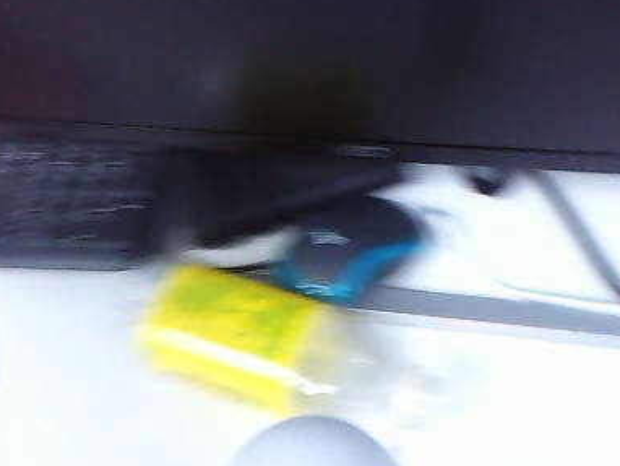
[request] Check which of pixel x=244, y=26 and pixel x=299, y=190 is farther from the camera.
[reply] pixel x=299, y=190
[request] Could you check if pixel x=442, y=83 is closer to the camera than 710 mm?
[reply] yes
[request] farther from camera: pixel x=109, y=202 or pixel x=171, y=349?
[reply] pixel x=109, y=202
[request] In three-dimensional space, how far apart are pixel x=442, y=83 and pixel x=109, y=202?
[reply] 234 mm
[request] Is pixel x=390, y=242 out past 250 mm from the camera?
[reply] yes
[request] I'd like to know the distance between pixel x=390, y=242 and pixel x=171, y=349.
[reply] 130 mm
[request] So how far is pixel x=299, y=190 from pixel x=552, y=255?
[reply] 159 mm
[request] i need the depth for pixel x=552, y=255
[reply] 433 mm
